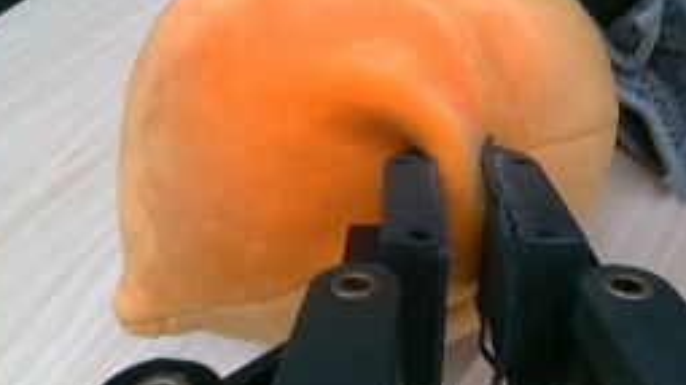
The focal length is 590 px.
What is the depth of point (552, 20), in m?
0.122
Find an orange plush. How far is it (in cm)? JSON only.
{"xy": [372, 41], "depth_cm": 10.2}
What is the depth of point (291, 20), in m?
0.105
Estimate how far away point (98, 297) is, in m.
0.219
